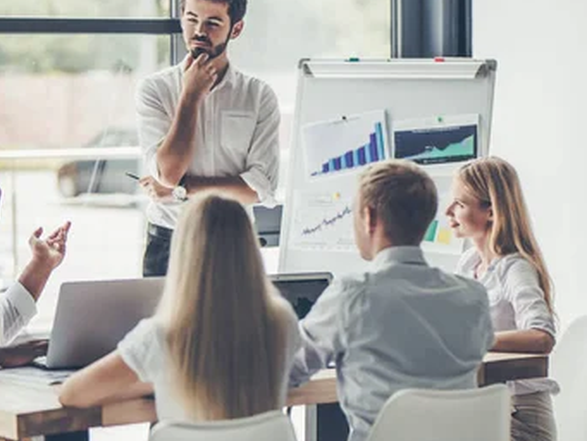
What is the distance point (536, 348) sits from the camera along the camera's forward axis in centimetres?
364

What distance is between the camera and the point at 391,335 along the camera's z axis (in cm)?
305

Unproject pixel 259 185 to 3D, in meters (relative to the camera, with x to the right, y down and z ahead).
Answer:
(-0.11, -0.11, 4.77)

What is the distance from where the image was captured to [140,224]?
5.47 meters

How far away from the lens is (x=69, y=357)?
3295mm

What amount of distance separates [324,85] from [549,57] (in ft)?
2.74

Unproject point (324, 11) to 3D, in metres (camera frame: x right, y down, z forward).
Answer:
(0.12, -0.82, 5.94)

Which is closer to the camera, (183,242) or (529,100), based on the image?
(183,242)

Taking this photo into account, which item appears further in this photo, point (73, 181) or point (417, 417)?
point (73, 181)

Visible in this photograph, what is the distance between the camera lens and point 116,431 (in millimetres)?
5693

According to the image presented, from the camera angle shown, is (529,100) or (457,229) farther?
(529,100)

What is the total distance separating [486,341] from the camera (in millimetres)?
3193

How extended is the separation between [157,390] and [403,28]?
3.41 metres

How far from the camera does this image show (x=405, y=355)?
3068mm

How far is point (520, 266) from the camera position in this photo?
152 inches

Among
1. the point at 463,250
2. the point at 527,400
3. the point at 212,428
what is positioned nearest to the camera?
the point at 212,428

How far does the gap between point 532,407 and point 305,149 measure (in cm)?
179

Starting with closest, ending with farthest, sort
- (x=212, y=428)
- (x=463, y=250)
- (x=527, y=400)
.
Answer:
(x=212, y=428)
(x=527, y=400)
(x=463, y=250)

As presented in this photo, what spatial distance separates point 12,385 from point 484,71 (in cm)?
244

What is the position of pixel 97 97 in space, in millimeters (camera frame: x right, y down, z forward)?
(-701, -440, 5405)

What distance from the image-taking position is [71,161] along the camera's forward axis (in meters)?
5.35

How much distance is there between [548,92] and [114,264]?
1.71 m

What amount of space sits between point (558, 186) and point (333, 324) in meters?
2.60
